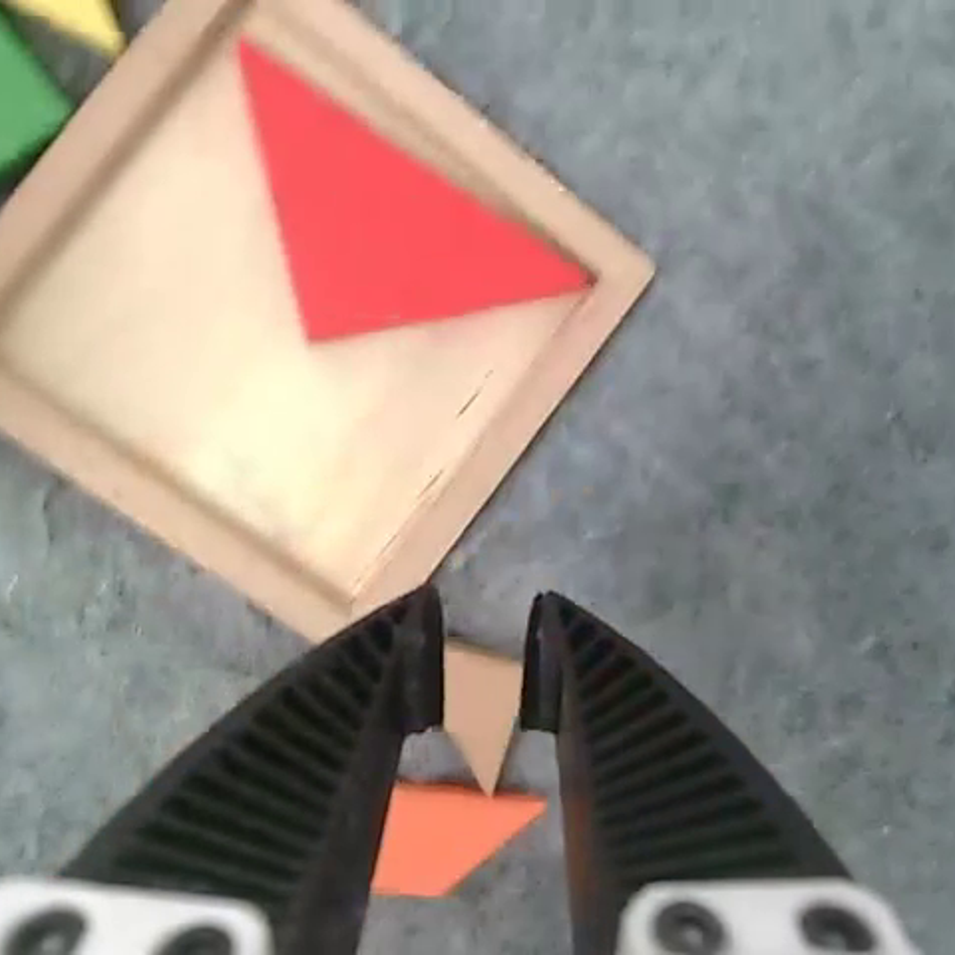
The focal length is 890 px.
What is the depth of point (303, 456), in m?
0.21
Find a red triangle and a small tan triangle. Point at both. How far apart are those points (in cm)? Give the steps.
Red triangle: at (390, 247), depth ≈ 20.7 cm
Small tan triangle: at (484, 681), depth ≈ 22.2 cm
Gap in the image plane ≈ 10.6 cm
Depth gap = 22.2 − 20.7 = 1.5 cm
Distance = √(gap in the image plane² + depth gap²) = √(10.6² + 1.5²) = 10.7 cm
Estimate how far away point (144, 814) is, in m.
0.09
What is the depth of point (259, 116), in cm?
20.2
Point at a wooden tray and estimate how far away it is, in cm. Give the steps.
Pixel: (118, 329)
Edges: (62, 136), (506, 472)
Size in pixels = √((506 − 62)² + (472 − 136)²) = 557 px
Actual size ≈ 12.4 cm
Depth = focal length × actual size / size in pixels = 890 × 12.4 / 557 = 19.8 cm
